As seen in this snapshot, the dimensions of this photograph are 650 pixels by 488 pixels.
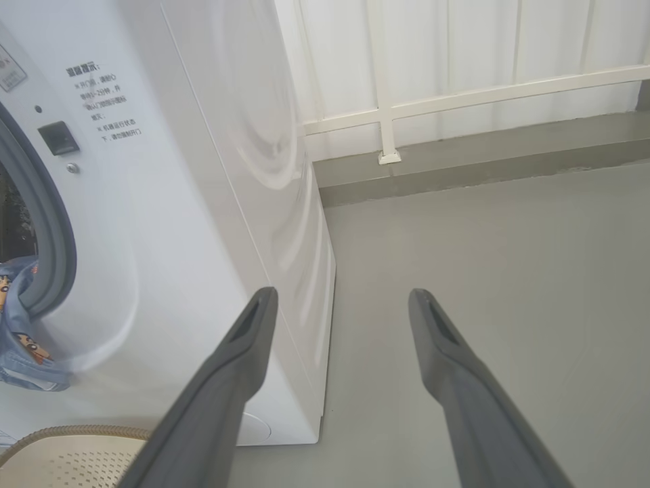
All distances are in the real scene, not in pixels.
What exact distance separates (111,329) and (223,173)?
228 millimetres

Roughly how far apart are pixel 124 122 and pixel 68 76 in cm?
3.9

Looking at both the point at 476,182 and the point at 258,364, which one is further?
the point at 476,182

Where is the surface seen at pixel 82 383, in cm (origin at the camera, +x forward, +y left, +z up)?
(40.4, 30.4, -17.4)

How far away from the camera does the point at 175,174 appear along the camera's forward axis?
0.243 meters

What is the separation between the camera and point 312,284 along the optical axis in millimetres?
557

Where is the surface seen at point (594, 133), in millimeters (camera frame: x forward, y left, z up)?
(1031, -845, 350)

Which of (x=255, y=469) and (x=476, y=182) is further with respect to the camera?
(x=476, y=182)

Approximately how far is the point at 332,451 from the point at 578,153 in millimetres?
1057

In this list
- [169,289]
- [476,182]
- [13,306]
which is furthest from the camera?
[476,182]

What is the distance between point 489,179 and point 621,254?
0.442 meters

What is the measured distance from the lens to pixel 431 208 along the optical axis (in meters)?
0.990

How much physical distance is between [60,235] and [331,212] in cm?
85.1

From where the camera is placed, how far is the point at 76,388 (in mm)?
412

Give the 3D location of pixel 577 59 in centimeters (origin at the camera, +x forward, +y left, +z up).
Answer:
(99.5, -75.9, 55.4)

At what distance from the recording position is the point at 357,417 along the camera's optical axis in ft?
1.649

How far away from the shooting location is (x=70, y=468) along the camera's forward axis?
0.454 m

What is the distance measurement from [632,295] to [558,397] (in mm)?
283

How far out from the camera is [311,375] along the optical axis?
1.569 ft

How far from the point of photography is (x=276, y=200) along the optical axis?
42.7 centimetres

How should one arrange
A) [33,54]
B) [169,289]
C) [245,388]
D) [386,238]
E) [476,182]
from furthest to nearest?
[476,182], [386,238], [169,289], [33,54], [245,388]

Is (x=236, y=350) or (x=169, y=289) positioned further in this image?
(x=169, y=289)

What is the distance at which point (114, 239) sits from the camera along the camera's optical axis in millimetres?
301
